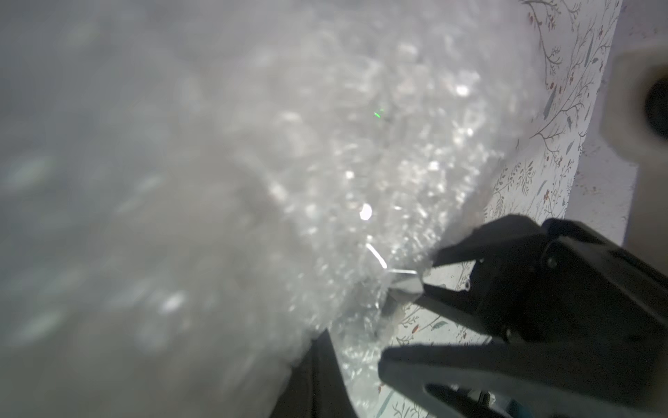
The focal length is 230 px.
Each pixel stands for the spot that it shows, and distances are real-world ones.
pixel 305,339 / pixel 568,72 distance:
14.1 inches
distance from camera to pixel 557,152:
11.7 inches
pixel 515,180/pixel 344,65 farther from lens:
pixel 515,180
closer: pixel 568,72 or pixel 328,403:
pixel 328,403
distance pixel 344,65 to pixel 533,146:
11.3 inches
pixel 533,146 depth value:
9.7 inches
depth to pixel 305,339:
3.3 inches
